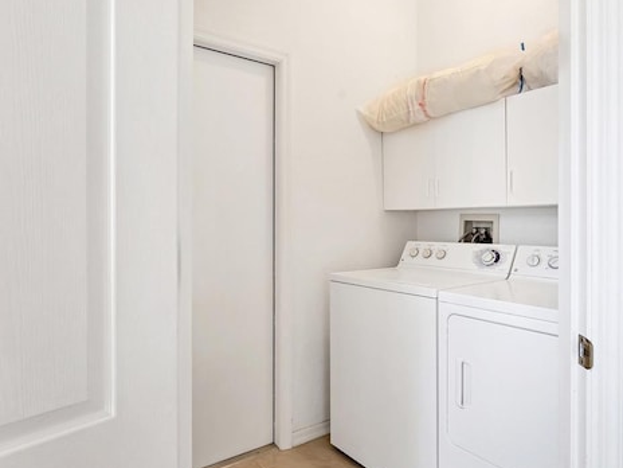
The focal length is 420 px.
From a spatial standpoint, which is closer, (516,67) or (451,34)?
(516,67)

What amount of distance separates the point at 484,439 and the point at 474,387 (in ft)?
0.58

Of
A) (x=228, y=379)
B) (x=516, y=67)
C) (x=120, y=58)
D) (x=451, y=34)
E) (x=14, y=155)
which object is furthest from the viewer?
(x=451, y=34)

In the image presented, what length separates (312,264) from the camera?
2359 mm

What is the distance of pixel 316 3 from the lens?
2.37m

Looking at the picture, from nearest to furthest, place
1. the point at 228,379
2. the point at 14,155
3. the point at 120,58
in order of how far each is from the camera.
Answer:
the point at 14,155
the point at 120,58
the point at 228,379

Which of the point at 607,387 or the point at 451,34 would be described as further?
the point at 451,34

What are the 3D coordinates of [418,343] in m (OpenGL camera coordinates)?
(0.45, -0.46, -1.75)

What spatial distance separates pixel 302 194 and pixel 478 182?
3.05 ft

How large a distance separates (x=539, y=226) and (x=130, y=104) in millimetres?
2042

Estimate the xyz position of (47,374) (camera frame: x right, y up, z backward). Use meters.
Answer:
(-0.38, -0.20, -0.62)

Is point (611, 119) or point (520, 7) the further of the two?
point (520, 7)

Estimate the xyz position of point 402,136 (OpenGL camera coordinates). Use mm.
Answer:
(550, 588, -2527)

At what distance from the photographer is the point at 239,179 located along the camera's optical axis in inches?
87.7

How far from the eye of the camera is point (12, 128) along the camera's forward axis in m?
0.57

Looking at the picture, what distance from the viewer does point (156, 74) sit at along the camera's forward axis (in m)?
0.74

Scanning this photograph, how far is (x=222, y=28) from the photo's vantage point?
208 centimetres

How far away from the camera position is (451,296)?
5.34 feet

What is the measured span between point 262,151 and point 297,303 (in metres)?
0.85

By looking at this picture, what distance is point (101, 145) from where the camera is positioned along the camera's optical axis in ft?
2.20

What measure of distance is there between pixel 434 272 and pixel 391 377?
2.23 feet

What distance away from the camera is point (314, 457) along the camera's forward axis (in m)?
2.18

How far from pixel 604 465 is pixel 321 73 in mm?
2161
